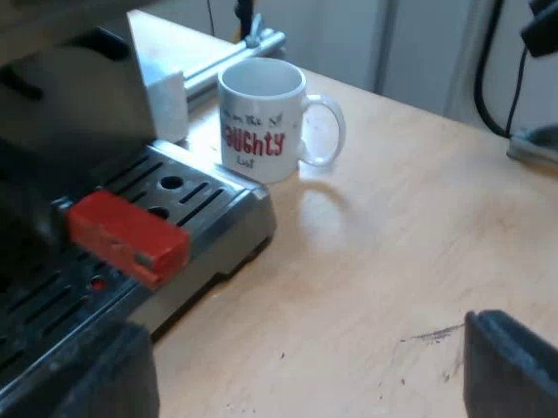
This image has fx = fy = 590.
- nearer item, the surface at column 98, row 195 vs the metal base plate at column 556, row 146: The surface at column 98, row 195.
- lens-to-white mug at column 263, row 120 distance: 53.6 cm.
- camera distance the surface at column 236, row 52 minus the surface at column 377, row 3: -59.7 cm.
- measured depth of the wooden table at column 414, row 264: 49.7 cm.
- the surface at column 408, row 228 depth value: 53.6 cm.
